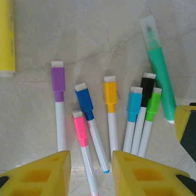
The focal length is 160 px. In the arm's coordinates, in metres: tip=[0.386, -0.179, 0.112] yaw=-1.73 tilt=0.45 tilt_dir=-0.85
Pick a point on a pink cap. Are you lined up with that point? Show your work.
Pink cap: pixel (79, 130)
Going straight down, the gripper lands at: (67, 121)
Error right in the picture ≈ 0.011 m
Error up in the picture ≈ -0.007 m
Picture right, in the arm's axes = (cos(yaw), sin(yaw)) = (cos(-1.73), sin(-1.73)) = (-0.159, -0.987)
Picture up, in the arm's axes = (-sin(yaw), cos(yaw)) = (0.987, -0.159)
Move = error right * picture right + error up * picture up = 0.011 * (-0.159, -0.987) + (-0.007) * (0.987, -0.159) = (-0.009, -0.010) m
Goal = tip + move = (0.386, -0.179) + (-0.009, -0.010) = (0.377, -0.189) m
Length of the move = sqrt((-0.009)^2 + (-0.010)^2) = 0.013 m
Lined up (within 0.02 m)? 0.013 < 0.02, so yes
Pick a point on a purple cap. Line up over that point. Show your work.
Purple cap: pixel (58, 81)
Going straight down, the gripper lands at: (67, 121)
Error right in the picture ≈ -0.010 m
Error up in the picture ≈ 0.044 m
Picture right, in the arm's axes = (cos(yaw), sin(yaw)) = (cos(-1.73), sin(-1.73)) = (-0.159, -0.987)
Picture up, in the arm's axes = (-sin(yaw), cos(yaw)) = (0.987, -0.159)
Move = error right * picture right + error up * picture up = -0.010 * (-0.159, -0.987) + 0.044 * (0.987, -0.159) = (0.045, 0.003) m
Goal = tip + move = (0.386, -0.179) + (0.045, 0.003) = (0.431, -0.176) m
Length of the move = sqrt(0.045^2 + 0.003^2) = 0.045 m
Lined up before moving (within 0.02 m)? 0.045 >= 0.02, so no
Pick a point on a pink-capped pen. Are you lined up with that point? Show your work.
Pink-capped pen: pixel (85, 163)
Going straight down, the gripper lands at: (67, 121)
Error right in the picture ≈ 0.019 m
Error up in the picture ≈ -0.051 m
Picture right, in the arm's axes = (cos(yaw), sin(yaw)) = (cos(-1.73), sin(-1.73)) = (-0.159, -0.987)
Picture up, in the arm's axes = (-sin(yaw), cos(yaw)) = (0.987, -0.159)
Move = error right * picture right + error up * picture up = 0.019 * (-0.159, -0.987) + (-0.051) * (0.987, -0.159) = (-0.053, -0.011) m
Goal = tip + move = (0.386, -0.179) + (-0.053, -0.011) = (0.333, -0.190) m
Length of the move = sqrt((-0.053)^2 + (-0.011)^2) = 0.054 m
Lined up (within 0.02 m)? 0.054 >= 0.02, so no
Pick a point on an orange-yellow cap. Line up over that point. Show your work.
Orange-yellow cap: pixel (110, 95)
Going straight down, the gripper lands at: (67, 121)
Error right in the picture ≈ 0.046 m
Error up in the picture ≈ 0.029 m
Picture right, in the arm's axes = (cos(yaw), sin(yaw)) = (cos(-1.73), sin(-1.73)) = (-0.159, -0.987)
Picture up, in the arm's axes = (-sin(yaw), cos(yaw)) = (0.987, -0.159)
Move = error right * picture right + error up * picture up = 0.046 * (-0.159, -0.987) + 0.029 * (0.987, -0.159) = (0.021, -0.050) m
Goal = tip + move = (0.386, -0.179) + (0.021, -0.050) = (0.407, -0.229) m
Length of the move = sqrt(0.021^2 + (-0.050)^2) = 0.054 m
Lined up before moving (within 0.02 m)? 0.054 >= 0.02, so no
